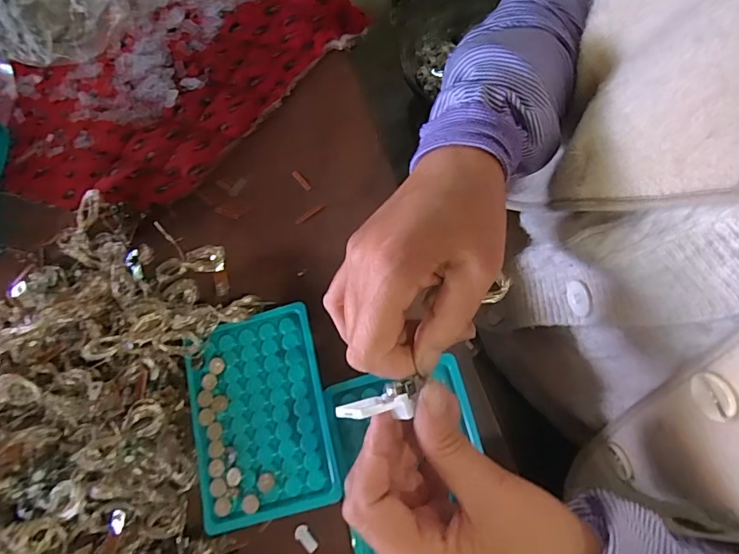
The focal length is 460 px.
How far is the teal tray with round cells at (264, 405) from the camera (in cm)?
32.3
